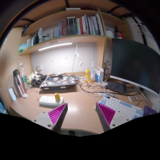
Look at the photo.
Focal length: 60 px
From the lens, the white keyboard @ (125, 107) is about 25 centimeters away.
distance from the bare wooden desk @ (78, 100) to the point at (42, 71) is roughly 81 centimeters
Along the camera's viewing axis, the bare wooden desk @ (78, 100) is 41 centimeters out.
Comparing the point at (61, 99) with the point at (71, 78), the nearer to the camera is the point at (61, 99).
